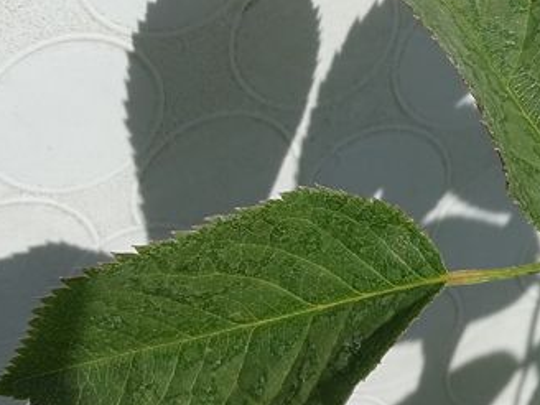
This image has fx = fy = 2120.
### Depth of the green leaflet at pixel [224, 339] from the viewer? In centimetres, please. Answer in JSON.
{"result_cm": 21.7}

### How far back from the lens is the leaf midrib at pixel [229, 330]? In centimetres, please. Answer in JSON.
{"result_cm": 21.7}

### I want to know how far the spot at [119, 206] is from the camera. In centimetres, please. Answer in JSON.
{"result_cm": 24.8}

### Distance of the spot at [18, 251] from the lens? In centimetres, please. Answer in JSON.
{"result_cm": 24.5}

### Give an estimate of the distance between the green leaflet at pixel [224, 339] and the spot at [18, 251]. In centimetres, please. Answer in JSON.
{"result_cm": 4.0}

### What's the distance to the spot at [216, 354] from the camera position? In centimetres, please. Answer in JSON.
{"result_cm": 21.7}

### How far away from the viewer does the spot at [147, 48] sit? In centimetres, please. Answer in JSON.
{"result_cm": 23.6}

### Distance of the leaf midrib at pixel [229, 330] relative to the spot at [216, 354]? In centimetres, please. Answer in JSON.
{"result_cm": 0.3}

